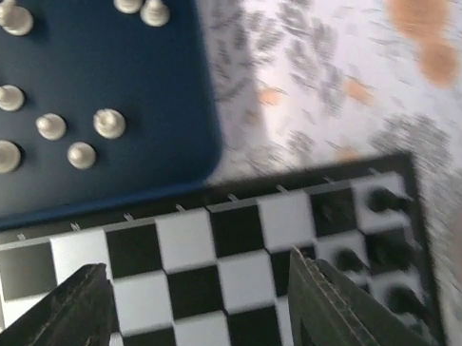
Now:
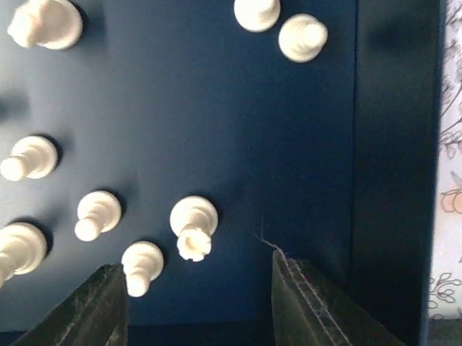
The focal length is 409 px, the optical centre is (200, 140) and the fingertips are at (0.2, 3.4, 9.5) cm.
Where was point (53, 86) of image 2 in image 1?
[18, 58]
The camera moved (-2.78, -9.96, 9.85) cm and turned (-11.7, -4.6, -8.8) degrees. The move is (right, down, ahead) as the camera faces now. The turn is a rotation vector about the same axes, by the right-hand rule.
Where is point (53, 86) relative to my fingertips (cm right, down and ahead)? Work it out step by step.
Match in image 1: (18, 58)
Lens distortion: small
Without the rotation = (18, 58) rotated by (11.7, 4.6, 8.8) degrees = (66, -56)
Disparity in y = -56 − 86 = -142 px
Pixels from centre = -56 − 140 = -196 px
Depth = (focal length × move down − pixels from centre × move ahead) ÷ disparity = (409 × (-9.96) − (-196) × 9.85) ÷ (-142) = (-4073.64 − (-1930.6)) ÷ (-142) = -2143.04 ÷ (-142) = 15.1 cm
Right of the camera = (x − centre x) × depth ÷ focal length = (53 − 200) × 15.1 ÷ 409 = -5.4 cm
Down from the camera = (y − centre y) × depth ÷ focal length = (86 − 140) × 15.1 ÷ 409 = -2.0 cm
Offset = (right, down, depth) − fingertips = (-5.4, -2.0, 15.1) − (0.2, 3.4, 9.5) = (-5.6, -5.4, 5.6) cm
Would the fingertips close on that exact spot? no
